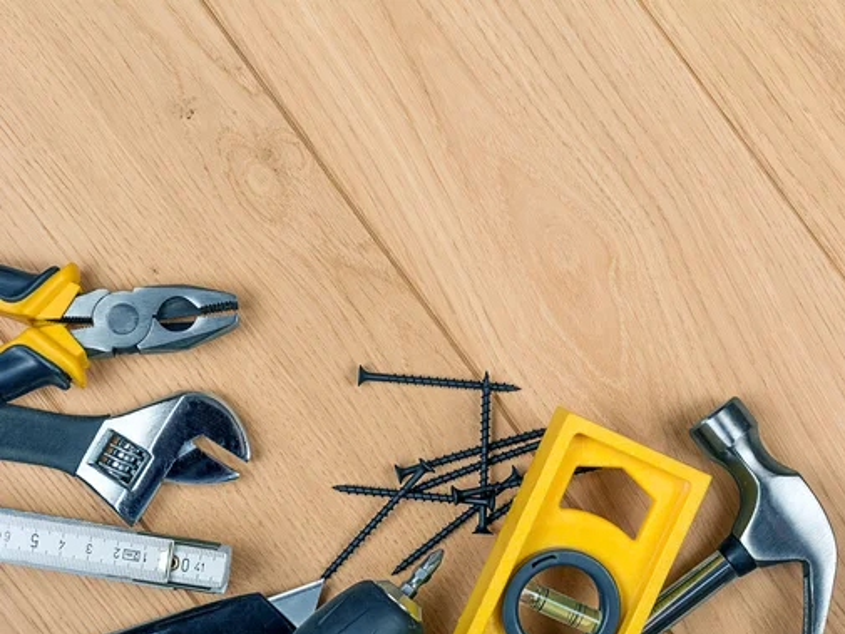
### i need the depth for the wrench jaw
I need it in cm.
It's about 61.3 centimetres away.

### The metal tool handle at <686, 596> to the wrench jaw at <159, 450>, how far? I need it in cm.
Roughly 19.3 centimetres in a straight line.

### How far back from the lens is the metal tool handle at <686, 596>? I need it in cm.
It's about 61.0 centimetres away.

